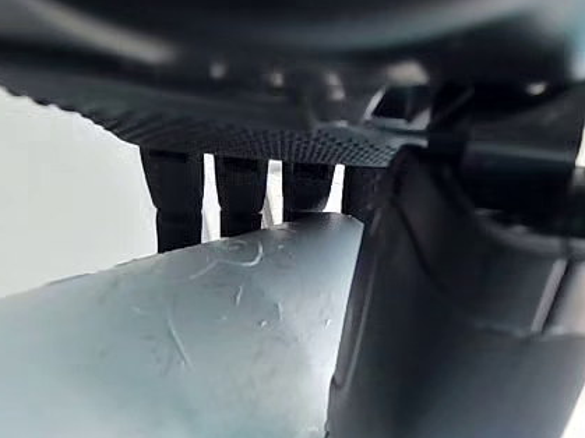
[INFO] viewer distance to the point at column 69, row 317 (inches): 3.3
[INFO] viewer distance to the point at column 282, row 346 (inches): 3.6
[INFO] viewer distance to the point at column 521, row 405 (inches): 1.8
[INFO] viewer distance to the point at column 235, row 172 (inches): 4.7
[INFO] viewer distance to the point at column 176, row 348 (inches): 3.3
